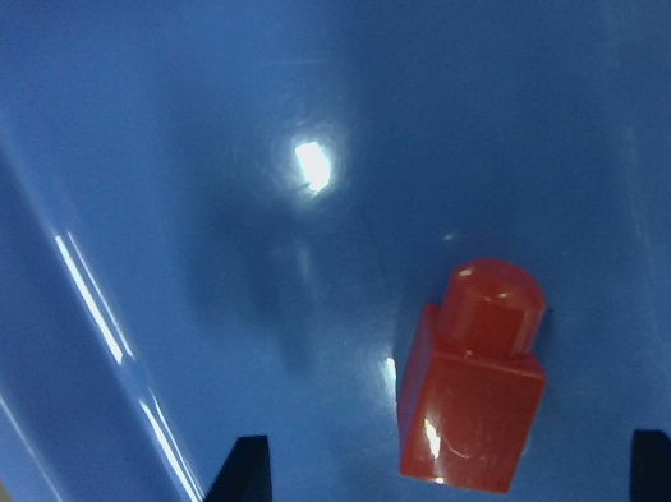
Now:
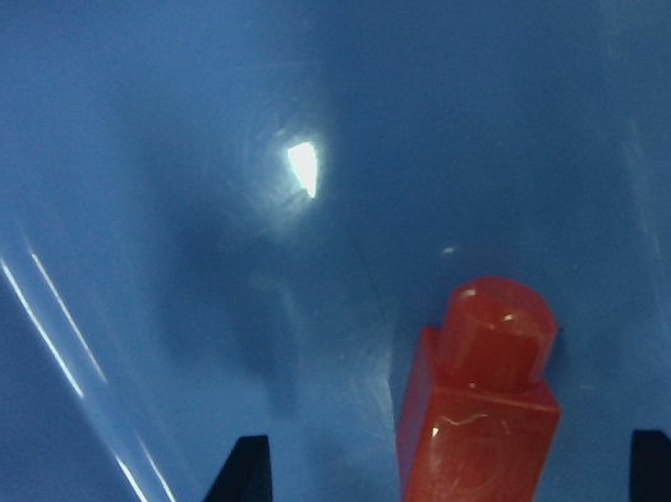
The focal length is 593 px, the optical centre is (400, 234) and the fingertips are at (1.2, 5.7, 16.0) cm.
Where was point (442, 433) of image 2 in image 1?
[440, 394]
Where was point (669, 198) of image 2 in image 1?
[654, 196]
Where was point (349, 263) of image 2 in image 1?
[361, 243]
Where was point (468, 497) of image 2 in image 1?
[461, 454]
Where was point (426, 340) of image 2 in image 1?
[427, 313]
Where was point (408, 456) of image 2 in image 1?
[408, 415]
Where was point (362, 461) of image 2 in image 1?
[365, 428]
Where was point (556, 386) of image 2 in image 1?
[544, 358]
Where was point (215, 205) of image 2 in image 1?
[243, 184]
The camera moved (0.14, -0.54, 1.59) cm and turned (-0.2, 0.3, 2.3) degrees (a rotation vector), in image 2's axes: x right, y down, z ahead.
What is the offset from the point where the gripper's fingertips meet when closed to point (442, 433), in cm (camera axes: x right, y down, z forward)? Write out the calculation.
Match in image 1: (440, 394)
Lens distortion: small
Corrected for the turn = (440, 394) rotated by (0.2, -0.3, -2.3) degrees = (443, 390)
Disparity in y = 390 - 433 = -43 px
Pixels from centre = 390 - 234 = 156 px
Depth = (focal length × move down - pixels from centre × move ahead) / disparity = (593 × (-0.54) - 156 × 1.59) / (-43) = (-320.22 - 248.04) / (-43) = -568.26 / (-43) = 13.2 cm
Right of the camera = (x - centre x) × depth / focal length = (442 - 400) × 13.2 / 593 = 0.9 cm
Down from the camera = (y - centre y) × depth / focal length = (433 - 234) × 13.2 / 593 = 4.4 cm
Offset = (right, down, depth) - fingertips = (0.9, 4.4, 13.2) - (1.2, 5.7, 16.0) = (-0.3, -1.3, -2.8) cm
Between the fingers? maybe
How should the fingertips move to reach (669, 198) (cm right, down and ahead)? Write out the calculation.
Match in image 1: (654, 196)
Lens distortion: small
Corrected for the turn = (654, 196) rotated by (0.2, -0.3, -2.3) degrees = (649, 184)
Disparity in x = 649 - 669 = -20 px
Pixels from centre = 649 - 400 = 249 px
Depth = (focal length × move right - pixels from centre × move ahead) / disparity = (593 × 0.14 - 249 × 1.59) / (-20) = (83.02 - 395.91) / (-20) = -312.89 / (-20) = 15.6 cm
Right of the camera = (x - centre x) × depth / focal length = (669 - 400) × 15.6 / 593 = 7.1 cm
Down from the camera = (y - centre y) × depth / focal length = (198 - 234) × 15.6 / 593 = -0.9 cm
Offset = (right, down, depth) - fingertips = (7.1, -0.9, 15.6) - (1.2, 5.7, 16.0) = (5.9, -6.6, -0.4) cm
Between the fingers? no
